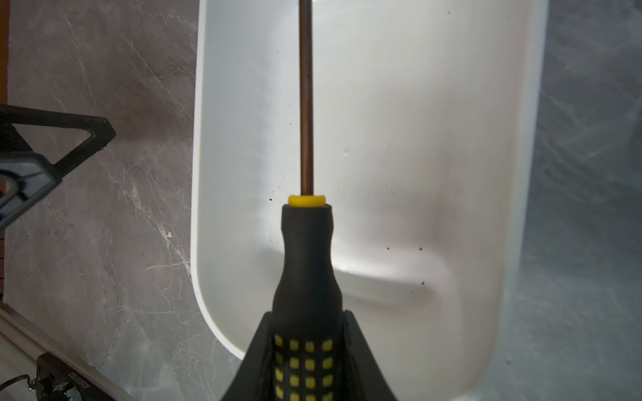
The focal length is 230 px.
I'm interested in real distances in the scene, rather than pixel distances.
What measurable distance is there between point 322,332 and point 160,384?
0.976 ft

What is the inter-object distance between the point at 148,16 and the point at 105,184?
0.630ft

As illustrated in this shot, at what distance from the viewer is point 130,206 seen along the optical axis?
0.263m

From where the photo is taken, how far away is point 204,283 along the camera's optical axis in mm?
146

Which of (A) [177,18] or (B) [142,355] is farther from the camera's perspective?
(B) [142,355]

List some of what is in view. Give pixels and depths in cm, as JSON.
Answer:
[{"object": "bin", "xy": [434, 139], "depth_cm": 14.7}]

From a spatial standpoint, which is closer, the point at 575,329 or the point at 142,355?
the point at 575,329

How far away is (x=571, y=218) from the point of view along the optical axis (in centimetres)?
12.4

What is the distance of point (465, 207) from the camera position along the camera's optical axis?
140 mm

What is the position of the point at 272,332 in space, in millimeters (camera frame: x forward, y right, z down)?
(75, -14, 43)

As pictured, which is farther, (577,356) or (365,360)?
(577,356)

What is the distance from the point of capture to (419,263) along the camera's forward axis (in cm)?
15.4

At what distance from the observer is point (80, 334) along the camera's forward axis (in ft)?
1.018

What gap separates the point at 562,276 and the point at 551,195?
0.043m

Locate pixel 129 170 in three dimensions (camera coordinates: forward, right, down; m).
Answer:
(0.262, -0.216, -0.027)

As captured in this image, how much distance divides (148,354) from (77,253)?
173 mm

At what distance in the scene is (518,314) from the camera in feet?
0.438

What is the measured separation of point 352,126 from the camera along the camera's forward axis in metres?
0.167
